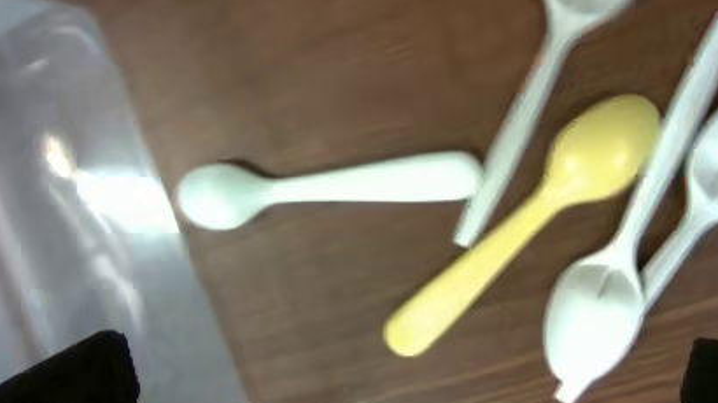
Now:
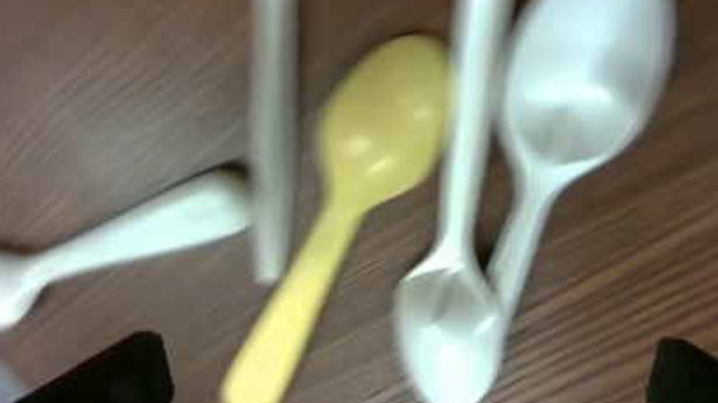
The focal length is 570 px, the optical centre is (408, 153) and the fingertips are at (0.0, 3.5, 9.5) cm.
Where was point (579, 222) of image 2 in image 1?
[716, 253]
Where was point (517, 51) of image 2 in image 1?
[710, 128]
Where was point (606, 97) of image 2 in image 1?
out of view
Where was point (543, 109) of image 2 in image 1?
out of view
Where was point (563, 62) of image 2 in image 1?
out of view
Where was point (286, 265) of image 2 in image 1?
[480, 236]
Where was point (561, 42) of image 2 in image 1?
out of view
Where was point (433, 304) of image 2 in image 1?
[596, 288]
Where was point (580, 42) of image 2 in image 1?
out of view
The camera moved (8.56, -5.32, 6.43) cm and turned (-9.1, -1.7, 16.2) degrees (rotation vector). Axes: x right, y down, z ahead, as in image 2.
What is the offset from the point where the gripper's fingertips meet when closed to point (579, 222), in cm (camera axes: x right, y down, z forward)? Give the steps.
Match in image 1: (716, 253)
Lens distortion: small
Corrected for the turn = (716, 253) rotated by (9.1, 1.7, -16.2) degrees = (740, 70)
Disparity in x = 740 - 579 = 161 px
Pixels from centre = 740 - 408 = 332 px
Depth = (focal length * move right - pixels from centre * move ahead) / disparity = (570 * 8.56 - 332 * 6.43) / 161 = (4879.2 - 2134.76) / 161 = 2744.44 / 161 = 17.0 cm
Right of the camera = (x - centre x) * depth / focal length = (579 - 408) * 17.0 / 570 = 5.1 cm
Down from the camera = (y - centre y) * depth / focal length = (222 - 153) * 17.0 / 570 = 2.1 cm
Offset = (right, down, depth) - fingertips = (5.1, 2.1, 17.0) - (0.0, 3.5, 9.5) = (5.1, -1.4, 7.5) cm
If I closed now, would that point be between the fingertips? no
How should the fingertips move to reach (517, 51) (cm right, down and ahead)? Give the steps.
Match in image 1: (710, 128)
Lens distortion: small
Corrected for the turn = (710, 128) rotated by (9.1, 1.7, -16.2) degrees = (709, -55)
Disparity in x = 709 - 517 = 192 px
Pixels from centre = 709 - 408 = 301 px
Depth = (focal length * move right - pixels from centre * move ahead) / disparity = (570 * 8.56 - 301 * 6.43) / 192 = (4879.2 - 1935.43) / 192 = 2943.77 / 192 = 15.3 cm
Right of the camera = (x - centre x) * depth / focal length = (517 - 408) * 15.3 / 570 = 2.9 cm
Down from the camera = (y - centre y) * depth / focal length = (51 - 153) * 15.3 / 570 = -2.7 cm
Offset = (right, down, depth) - fingertips = (2.9, -2.7, 15.3) - (0.0, 3.5, 9.5) = (2.9, -6.2, 5.8) cm
If I closed now, would that point be between the fingertips? no
